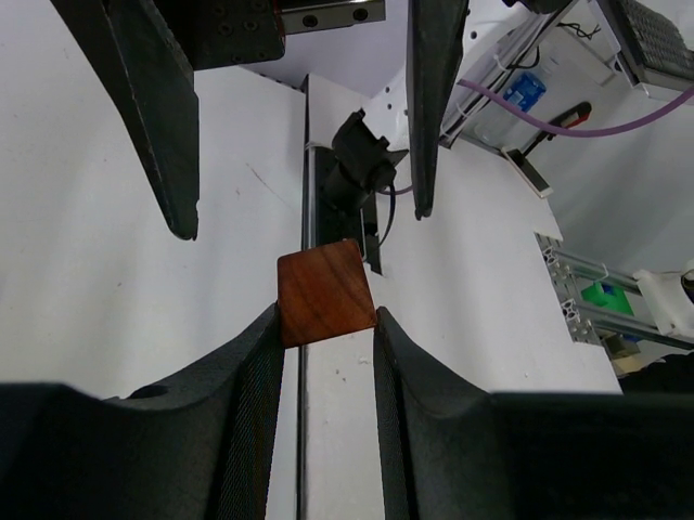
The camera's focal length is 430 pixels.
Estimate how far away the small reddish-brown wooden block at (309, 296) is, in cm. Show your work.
Real span ≈ 2.9 cm
Edges: (279, 304), (366, 282)
Span in the image = √((366 − 279)² + (304 − 282)²) = 90 px
Distance from the camera = focal length × real span ÷ span in the image = 430 × 2.9 ÷ 90 = 13.9 cm
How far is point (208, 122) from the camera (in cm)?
60.4
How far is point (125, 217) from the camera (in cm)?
46.8
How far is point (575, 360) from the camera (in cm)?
73.2
